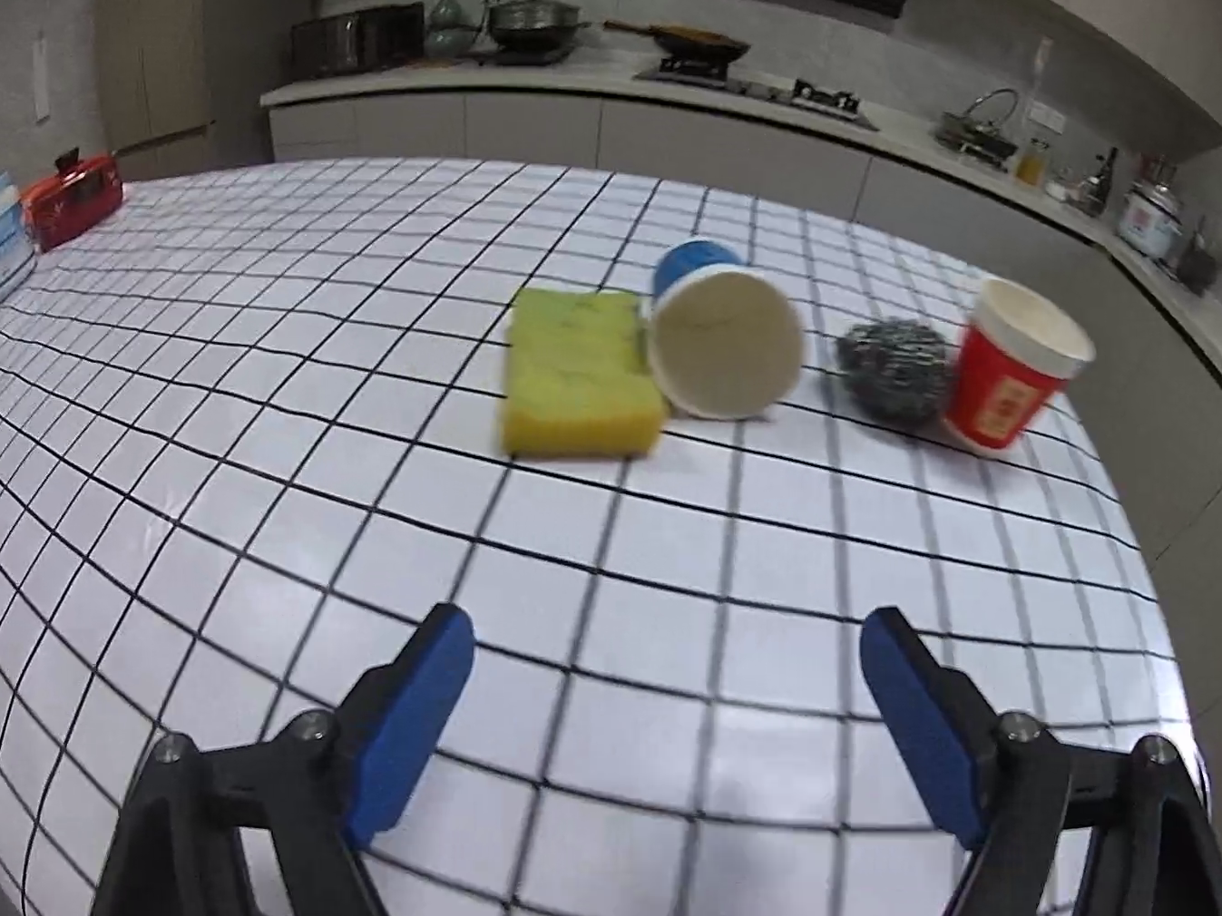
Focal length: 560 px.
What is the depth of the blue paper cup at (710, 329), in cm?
23.0
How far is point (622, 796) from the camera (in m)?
0.134
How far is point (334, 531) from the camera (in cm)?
17.7
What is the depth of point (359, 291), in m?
0.284
